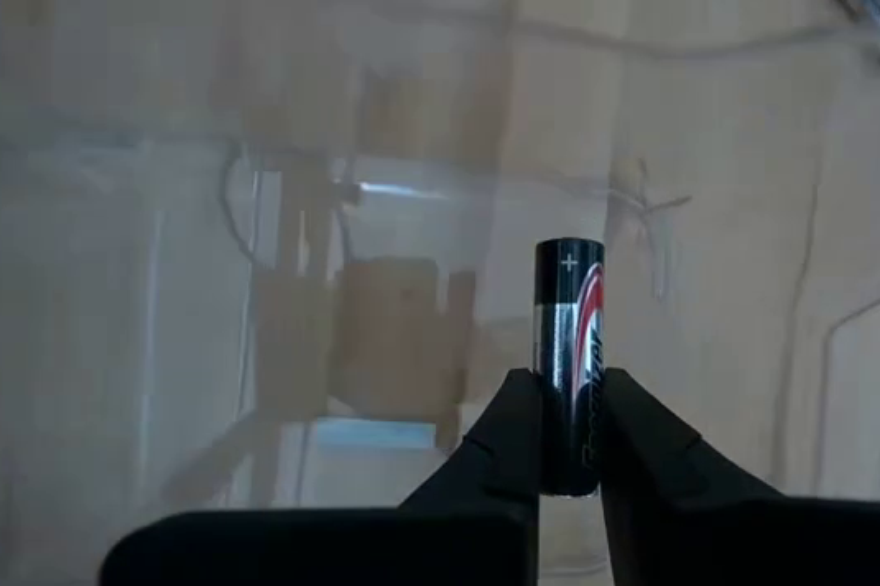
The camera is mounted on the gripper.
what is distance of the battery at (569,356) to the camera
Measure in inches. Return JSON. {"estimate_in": 3.7}
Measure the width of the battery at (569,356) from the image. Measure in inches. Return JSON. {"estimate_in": 0.5}
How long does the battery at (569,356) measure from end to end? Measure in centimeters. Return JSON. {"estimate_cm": 4.4}
